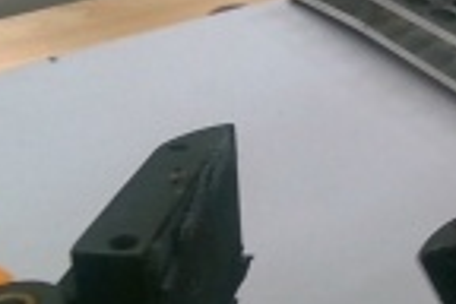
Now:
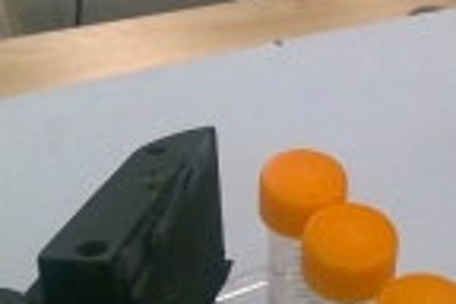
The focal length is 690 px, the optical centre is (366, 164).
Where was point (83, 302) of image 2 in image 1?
on the gripper
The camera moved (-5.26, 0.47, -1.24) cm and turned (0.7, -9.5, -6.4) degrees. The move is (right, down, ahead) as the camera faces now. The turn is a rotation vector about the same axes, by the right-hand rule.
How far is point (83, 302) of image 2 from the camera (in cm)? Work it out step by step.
In image 1: it moves with the camera, so can't triangulate
Depth ≈ 7.1 cm
